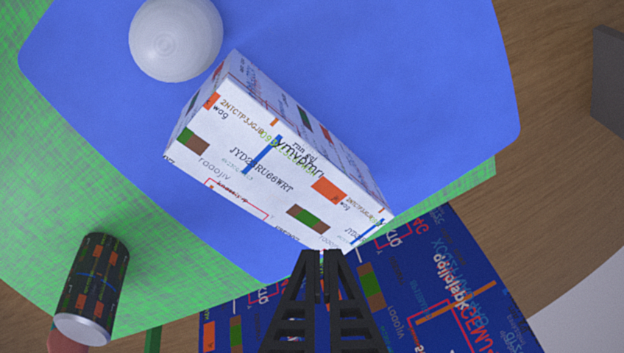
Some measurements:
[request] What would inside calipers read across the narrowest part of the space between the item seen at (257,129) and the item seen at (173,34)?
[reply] 0.8 centimetres
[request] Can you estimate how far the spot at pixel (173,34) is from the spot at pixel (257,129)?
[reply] 7.9 centimetres
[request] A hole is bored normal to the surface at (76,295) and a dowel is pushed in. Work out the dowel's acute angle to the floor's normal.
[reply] 90 degrees
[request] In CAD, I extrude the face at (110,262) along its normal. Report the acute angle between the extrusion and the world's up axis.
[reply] 90 degrees
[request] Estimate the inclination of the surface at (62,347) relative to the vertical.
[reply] 28 degrees
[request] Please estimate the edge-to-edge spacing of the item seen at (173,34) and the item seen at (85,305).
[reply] 21.7 centimetres
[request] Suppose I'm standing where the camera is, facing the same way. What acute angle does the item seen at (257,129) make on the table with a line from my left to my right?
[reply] 47 degrees
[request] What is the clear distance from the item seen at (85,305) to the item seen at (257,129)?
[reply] 18.7 centimetres
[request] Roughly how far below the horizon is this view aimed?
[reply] 53 degrees
